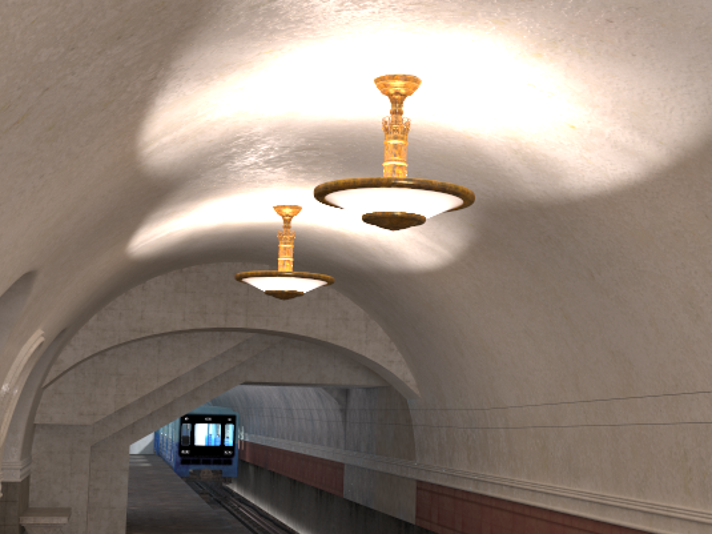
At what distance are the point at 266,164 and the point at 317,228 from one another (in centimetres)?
347

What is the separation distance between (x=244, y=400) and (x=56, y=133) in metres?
34.5

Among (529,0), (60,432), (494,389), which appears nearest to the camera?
(529,0)

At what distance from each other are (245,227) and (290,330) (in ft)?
11.9

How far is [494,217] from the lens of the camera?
33.3ft

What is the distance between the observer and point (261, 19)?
572cm

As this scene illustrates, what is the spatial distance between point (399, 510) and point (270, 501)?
53.4ft

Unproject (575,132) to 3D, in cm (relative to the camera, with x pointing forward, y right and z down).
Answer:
(764, 143, -88)

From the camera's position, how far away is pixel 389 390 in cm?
1988

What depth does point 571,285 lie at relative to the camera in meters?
10.1

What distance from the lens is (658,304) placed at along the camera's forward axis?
8903 mm

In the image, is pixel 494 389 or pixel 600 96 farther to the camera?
pixel 494 389

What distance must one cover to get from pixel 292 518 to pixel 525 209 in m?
22.1

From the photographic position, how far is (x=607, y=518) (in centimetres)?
1077

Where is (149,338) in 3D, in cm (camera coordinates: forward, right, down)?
(1728, -297, 104)

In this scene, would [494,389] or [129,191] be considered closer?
[129,191]

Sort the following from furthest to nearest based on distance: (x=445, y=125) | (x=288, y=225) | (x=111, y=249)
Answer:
1. (x=288, y=225)
2. (x=111, y=249)
3. (x=445, y=125)

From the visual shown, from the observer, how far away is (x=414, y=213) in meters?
7.19

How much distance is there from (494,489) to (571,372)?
10.9ft

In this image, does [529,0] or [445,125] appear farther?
[445,125]

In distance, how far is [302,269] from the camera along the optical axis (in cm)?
1650

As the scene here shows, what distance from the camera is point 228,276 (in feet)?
54.8

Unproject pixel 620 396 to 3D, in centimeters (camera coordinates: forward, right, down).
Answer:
(1028, 234, 114)
